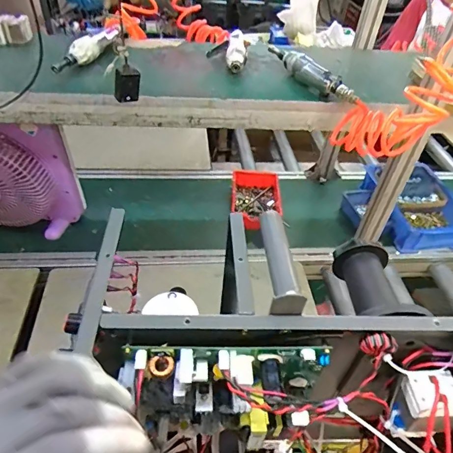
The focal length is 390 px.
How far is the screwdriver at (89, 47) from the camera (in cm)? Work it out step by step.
Opposite edges: (51, 66), (119, 32)
True size parallel to the image plane ~ 14.8 cm
Size in the image = sqrt((119 - 51)**2 + (66 - 32)**2) = 76 px
Depth = focal length * true size / size in the image = 390 * 14.8 / 76 = 75.9 cm
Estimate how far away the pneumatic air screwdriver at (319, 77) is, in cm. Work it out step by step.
Opposite edges: (267, 44), (355, 102)
True size parallel to the image plane ~ 20.9 cm
Size in the image = sqrt((355 - 267)**2 + (102 - 44)**2) = 105 px
Depth = focal length * true size / size in the image = 390 * 20.9 / 105 = 77.6 cm
